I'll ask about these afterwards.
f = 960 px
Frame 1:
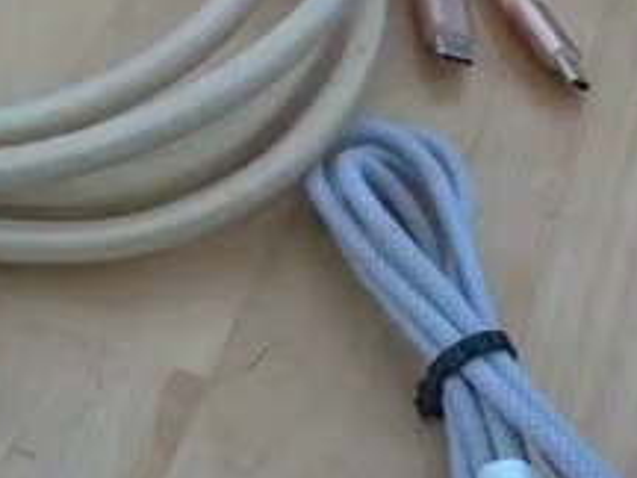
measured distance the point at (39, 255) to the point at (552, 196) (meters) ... 0.090
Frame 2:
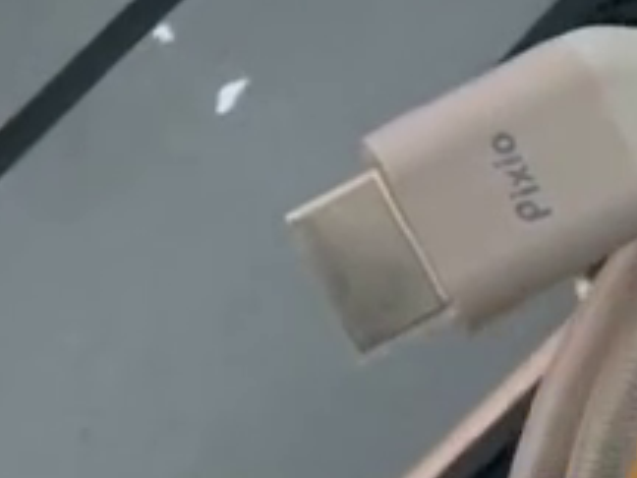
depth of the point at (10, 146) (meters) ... 1.591
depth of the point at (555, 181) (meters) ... 0.088
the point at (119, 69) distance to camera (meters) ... 1.556
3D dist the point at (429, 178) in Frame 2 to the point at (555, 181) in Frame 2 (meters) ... 0.012
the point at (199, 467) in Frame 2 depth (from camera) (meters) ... 1.236
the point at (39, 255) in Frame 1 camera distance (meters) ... 0.159
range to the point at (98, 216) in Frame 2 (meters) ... 1.466
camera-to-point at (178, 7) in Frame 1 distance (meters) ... 0.199
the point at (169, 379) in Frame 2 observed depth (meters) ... 1.307
